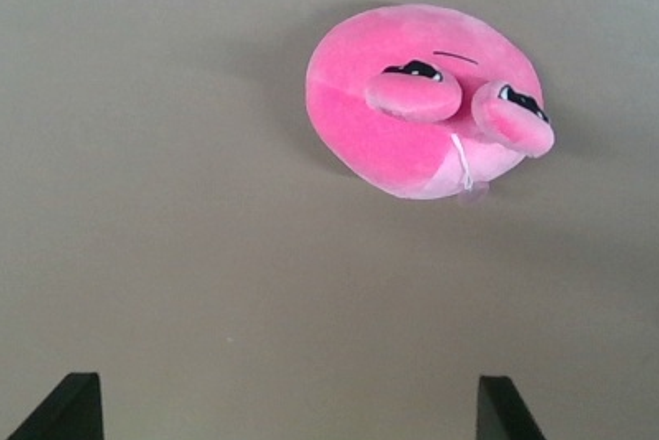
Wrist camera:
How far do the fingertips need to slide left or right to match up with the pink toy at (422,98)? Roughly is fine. Approximately 66 millimeters right.
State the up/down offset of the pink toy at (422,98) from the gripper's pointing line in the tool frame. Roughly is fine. Approximately 89 millimeters up.
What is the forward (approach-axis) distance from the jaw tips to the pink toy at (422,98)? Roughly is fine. 236 millimeters ahead.
